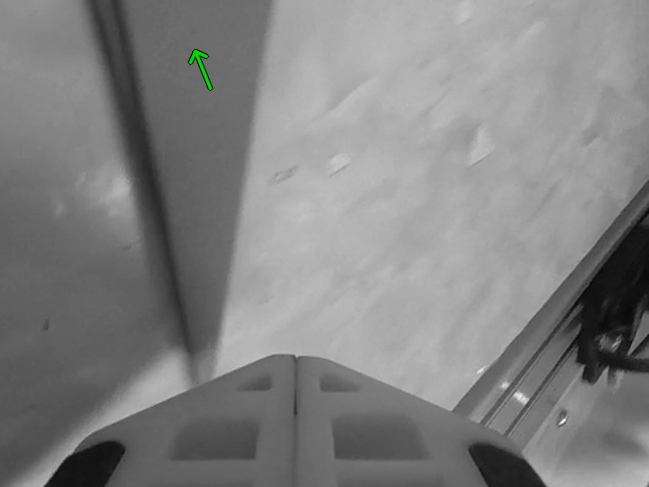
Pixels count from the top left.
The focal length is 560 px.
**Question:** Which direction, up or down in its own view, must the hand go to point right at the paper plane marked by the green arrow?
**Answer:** up

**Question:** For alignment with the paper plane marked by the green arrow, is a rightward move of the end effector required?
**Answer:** no

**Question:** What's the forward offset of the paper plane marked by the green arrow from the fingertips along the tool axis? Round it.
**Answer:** 0.02 m

